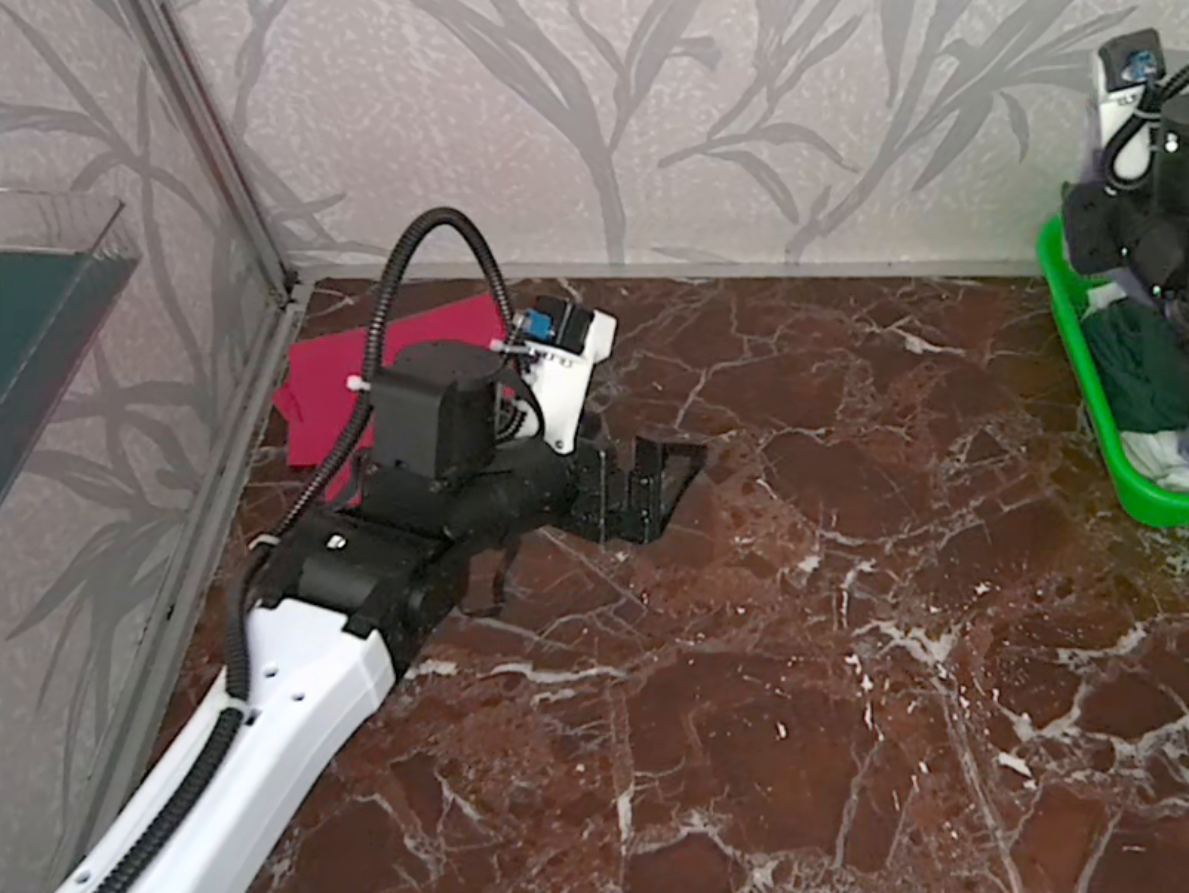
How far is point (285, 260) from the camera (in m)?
1.255
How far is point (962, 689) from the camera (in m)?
0.926
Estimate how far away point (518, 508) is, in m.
0.640
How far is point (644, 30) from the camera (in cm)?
105.9
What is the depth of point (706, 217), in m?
1.232
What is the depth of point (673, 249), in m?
1.262
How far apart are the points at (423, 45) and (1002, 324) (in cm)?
66.7
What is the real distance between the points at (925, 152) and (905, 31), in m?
0.153
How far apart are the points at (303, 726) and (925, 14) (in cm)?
83.3
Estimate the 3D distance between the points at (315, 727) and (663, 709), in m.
0.457
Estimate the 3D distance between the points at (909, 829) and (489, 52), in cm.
80.0
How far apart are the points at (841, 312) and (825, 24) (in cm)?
31.5
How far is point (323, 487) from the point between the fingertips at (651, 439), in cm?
24.2
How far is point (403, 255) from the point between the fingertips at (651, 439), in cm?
24.8
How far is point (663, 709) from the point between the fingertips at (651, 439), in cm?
27.8
